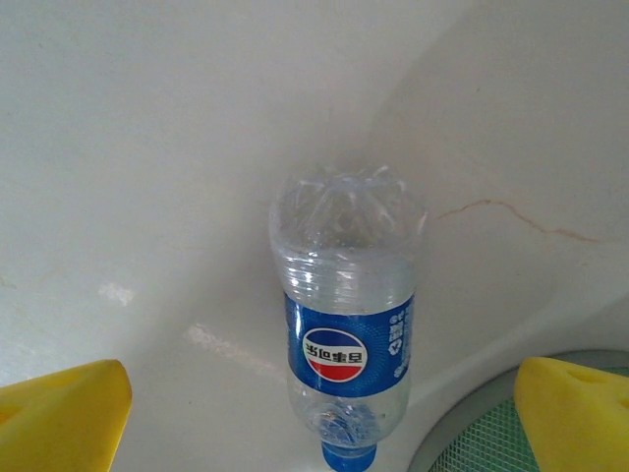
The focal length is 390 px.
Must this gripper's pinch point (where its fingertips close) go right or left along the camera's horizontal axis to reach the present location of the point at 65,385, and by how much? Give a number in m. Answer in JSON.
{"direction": "left", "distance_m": 0.053}

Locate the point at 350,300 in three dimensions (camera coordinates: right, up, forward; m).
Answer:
(0.013, -0.025, 0.147)

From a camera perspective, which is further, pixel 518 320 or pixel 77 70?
pixel 518 320

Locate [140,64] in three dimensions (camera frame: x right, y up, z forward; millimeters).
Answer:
(-76, 74, 167)

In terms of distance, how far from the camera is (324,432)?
17.4 centimetres

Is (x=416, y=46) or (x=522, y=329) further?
(x=522, y=329)

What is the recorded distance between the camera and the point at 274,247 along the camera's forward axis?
17.2cm

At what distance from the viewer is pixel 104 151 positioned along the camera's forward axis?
0.577ft

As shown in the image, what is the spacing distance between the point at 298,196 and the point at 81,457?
13.2 cm

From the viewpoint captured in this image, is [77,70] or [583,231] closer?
[77,70]

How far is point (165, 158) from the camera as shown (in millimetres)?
179

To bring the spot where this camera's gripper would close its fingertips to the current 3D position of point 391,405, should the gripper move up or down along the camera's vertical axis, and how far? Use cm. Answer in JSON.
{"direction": "down", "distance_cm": 3.9}

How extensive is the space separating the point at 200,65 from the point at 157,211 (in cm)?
7.0

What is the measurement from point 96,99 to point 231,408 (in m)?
0.17

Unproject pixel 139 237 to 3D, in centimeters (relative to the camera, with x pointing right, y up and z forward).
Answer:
(-8.6, -0.1, 18.8)

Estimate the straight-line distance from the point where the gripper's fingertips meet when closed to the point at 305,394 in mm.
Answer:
84

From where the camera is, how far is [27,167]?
0.577ft

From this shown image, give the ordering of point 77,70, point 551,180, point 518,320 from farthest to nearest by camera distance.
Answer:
1. point 518,320
2. point 551,180
3. point 77,70

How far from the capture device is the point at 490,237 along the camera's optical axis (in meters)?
0.20

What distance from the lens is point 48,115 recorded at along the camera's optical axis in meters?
0.17

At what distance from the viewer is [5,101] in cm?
16.7

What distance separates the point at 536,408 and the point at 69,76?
20.6cm

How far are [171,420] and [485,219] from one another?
0.675 ft

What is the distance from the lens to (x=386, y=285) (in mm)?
150

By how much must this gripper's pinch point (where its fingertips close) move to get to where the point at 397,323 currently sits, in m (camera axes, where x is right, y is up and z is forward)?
(0.031, 0.001, 0.058)

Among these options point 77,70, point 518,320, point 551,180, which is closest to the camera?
point 77,70
